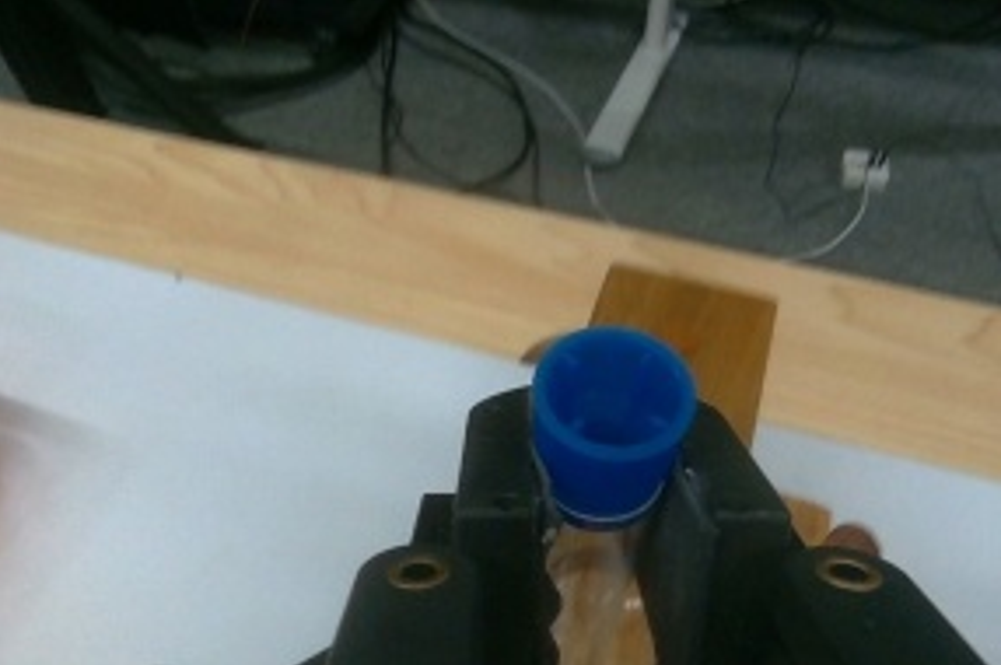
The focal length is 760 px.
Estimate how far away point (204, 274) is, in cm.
31.0
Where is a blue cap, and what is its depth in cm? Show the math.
Position in the image: (614, 386)
Endpoints: (614, 330), (614, 526)
Apparent size = 526 - 330 = 196 px
Physical size ≈ 2.3 cm
Depth = focal length * physical size / apparent size = 760 * 2.3 / 196 = 8.9 cm
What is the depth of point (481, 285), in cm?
30.3
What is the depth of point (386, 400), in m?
0.24
